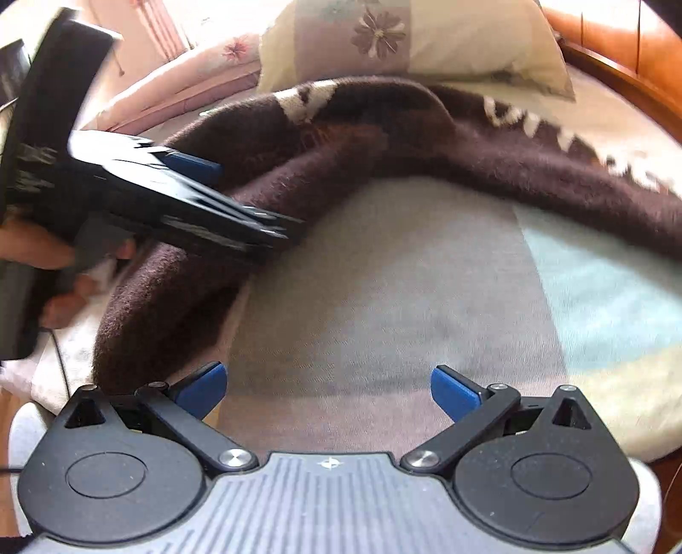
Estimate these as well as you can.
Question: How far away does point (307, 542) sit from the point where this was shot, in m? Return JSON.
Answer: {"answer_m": 0.035}

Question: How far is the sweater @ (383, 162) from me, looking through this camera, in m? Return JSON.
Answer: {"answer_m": 0.321}

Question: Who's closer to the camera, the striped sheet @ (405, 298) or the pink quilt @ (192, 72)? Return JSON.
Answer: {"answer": "striped sheet"}

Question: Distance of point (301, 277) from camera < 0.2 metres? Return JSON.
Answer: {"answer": false}

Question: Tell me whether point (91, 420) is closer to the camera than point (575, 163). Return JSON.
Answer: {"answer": true}

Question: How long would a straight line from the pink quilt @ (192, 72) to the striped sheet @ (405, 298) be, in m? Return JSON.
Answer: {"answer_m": 0.956}

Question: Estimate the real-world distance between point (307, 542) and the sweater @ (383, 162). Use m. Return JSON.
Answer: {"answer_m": 0.342}

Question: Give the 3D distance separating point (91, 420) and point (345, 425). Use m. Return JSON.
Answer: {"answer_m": 0.147}

